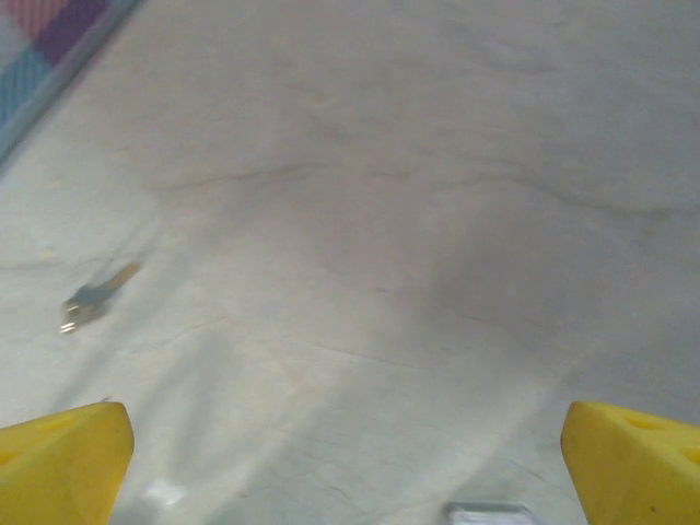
1. What's the z-distance of the spot at x=560, y=370 from the camera, in cm? A rough figure will do. Format: JSON
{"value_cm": 31}
2. What's the distance to the spot at x=418, y=289 from the camera position, in cm? A rough figure will do. Format: JSON
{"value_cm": 31}
3. Not the pixel distance, the real one: how far is the spot at x=560, y=370 from the spot at x=418, y=289, in cm? A rough figure will do. Format: JSON
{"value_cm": 12}
4. Could you estimate how far the spot at x=362, y=324 is from the camera, in cm? A rough figure will do. Format: JSON
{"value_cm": 30}
5. What's the distance from my viewpoint to the spot at x=408, y=353, in cm? A rough figure will do. Format: JSON
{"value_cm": 30}
